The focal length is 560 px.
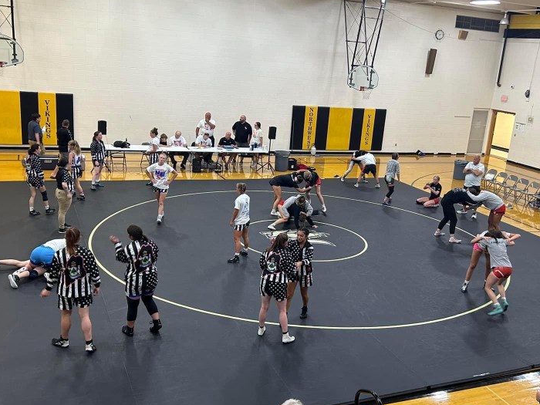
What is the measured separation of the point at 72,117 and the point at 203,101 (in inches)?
192

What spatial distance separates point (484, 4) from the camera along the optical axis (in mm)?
21574

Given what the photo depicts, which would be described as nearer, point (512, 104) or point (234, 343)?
point (234, 343)

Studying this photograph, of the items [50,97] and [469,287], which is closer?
[469,287]

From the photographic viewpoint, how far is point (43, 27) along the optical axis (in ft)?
65.2

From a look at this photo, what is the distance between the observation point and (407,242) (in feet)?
44.6

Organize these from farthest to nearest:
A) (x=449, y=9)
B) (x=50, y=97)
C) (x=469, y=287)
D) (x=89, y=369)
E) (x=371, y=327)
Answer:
(x=449, y=9)
(x=50, y=97)
(x=469, y=287)
(x=371, y=327)
(x=89, y=369)

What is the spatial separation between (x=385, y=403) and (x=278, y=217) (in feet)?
25.6

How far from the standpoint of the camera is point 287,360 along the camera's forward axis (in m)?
7.95

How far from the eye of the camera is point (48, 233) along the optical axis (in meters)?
12.4

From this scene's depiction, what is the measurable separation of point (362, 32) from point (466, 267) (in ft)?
49.0

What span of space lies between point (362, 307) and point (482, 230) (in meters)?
6.56

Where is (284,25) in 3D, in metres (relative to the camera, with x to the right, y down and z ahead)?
(0.60, -7.22, 22.96)

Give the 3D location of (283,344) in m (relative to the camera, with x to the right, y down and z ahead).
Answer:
(0.21, 2.15, 8.38)

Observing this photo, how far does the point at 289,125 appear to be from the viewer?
24177mm

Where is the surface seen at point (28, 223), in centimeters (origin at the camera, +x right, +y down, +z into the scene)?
(-548, 48, 1302)

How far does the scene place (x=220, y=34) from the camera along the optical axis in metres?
22.1

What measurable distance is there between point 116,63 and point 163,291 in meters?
13.4

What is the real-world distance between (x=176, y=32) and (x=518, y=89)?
16.0 m

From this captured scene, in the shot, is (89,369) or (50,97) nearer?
(89,369)

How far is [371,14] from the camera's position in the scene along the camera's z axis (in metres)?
24.1

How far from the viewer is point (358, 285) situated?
10835 mm

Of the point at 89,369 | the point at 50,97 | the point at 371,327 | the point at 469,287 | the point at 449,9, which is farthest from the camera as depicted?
the point at 449,9
